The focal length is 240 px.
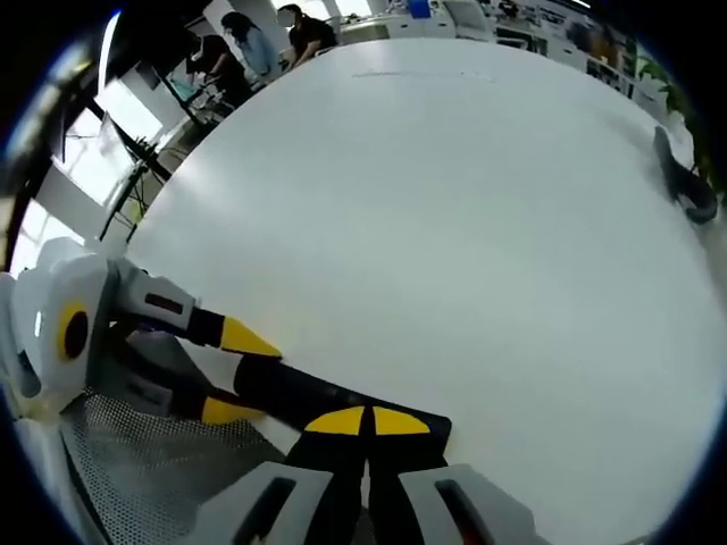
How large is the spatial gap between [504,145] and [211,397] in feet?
1.09

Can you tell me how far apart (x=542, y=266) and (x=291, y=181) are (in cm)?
25.7

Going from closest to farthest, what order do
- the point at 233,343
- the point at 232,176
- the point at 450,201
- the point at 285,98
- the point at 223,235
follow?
the point at 233,343 < the point at 450,201 < the point at 223,235 < the point at 232,176 < the point at 285,98

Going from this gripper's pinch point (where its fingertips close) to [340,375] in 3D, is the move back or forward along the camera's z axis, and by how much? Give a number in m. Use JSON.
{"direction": "forward", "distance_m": 0.022}

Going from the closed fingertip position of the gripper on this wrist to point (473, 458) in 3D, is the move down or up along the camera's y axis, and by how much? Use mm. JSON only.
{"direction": "down", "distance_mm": 44}

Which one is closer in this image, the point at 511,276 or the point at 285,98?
the point at 511,276

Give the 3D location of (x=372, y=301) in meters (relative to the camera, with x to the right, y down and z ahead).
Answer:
(0.005, 0.006, 0.163)

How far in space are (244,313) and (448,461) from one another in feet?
0.63

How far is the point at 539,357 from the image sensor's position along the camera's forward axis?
11.8cm

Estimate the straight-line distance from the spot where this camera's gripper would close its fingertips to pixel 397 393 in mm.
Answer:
13

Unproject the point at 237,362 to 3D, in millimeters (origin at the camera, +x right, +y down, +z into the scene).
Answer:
(-105, 58, 173)

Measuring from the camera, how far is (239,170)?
29.6cm

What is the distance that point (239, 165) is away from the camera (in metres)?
0.30

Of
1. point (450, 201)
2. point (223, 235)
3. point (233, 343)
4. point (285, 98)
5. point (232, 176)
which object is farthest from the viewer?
point (285, 98)

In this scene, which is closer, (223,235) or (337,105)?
(223,235)

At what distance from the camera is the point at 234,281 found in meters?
0.21

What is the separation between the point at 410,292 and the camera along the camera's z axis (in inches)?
6.20

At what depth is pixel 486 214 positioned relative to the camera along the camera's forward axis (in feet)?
0.53

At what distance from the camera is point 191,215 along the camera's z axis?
0.30 m

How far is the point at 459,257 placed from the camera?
0.514ft

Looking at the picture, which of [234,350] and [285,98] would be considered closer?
[234,350]

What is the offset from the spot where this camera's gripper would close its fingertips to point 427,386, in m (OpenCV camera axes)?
(0.026, 0.001, 0.005)

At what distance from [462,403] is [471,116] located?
12.04 inches

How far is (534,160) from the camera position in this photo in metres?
0.17

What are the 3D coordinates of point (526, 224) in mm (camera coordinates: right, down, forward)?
(126, -53, 151)

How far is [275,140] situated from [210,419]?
0.37 m
